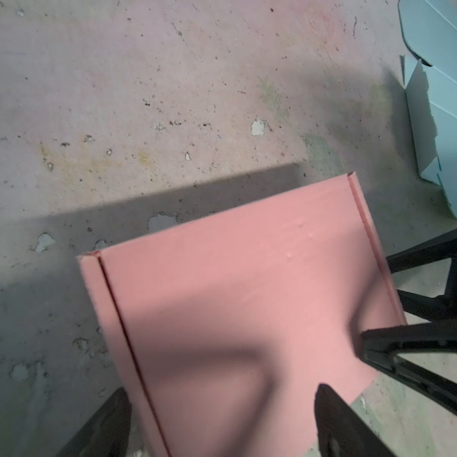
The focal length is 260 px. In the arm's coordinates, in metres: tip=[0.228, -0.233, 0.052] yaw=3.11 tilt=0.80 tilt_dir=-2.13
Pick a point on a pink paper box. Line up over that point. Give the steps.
Pink paper box: pixel (237, 302)
Spot straight below the gripper: (215, 395)
Gap right in the image ≈ 0.010 m
Gap up in the image ≈ 0.032 m
Image right, in the arm's axes = (cos(yaw), sin(yaw)) = (cos(3.11), sin(3.11)) = (-1.000, 0.032)
Image up, in the arm's axes = (-sin(yaw), cos(yaw)) = (-0.032, -1.000)
Move = gap right * image right + gap up * image up = 0.010 * (-1.000, 0.032) + 0.032 * (-0.032, -1.000) = (-0.011, -0.032) m
Goal = tip + move = (0.228, -0.233) + (-0.011, -0.032) = (0.217, -0.265) m
Distance to move = sqrt((-0.011)^2 + (-0.032)^2) = 0.034 m
Lined up to begin with (within 0.02 m)? 0.034 >= 0.02, so no
